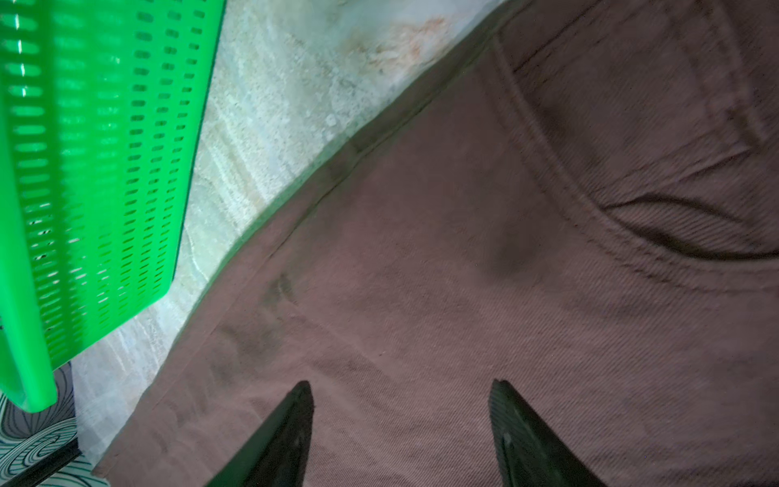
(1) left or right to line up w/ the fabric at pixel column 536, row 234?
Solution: right
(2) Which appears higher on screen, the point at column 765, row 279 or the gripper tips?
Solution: the point at column 765, row 279
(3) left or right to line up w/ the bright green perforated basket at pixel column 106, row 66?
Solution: left
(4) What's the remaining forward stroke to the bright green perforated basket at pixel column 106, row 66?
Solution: 7.1 cm
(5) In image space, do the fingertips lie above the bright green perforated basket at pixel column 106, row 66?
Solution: no
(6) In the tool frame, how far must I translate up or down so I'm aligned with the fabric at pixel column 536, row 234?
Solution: 3.9 cm up
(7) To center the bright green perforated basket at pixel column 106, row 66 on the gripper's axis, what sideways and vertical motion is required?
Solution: 12.0 cm to the left; 9.6 cm up
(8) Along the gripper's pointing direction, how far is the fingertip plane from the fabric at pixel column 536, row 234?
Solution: 4.0 cm
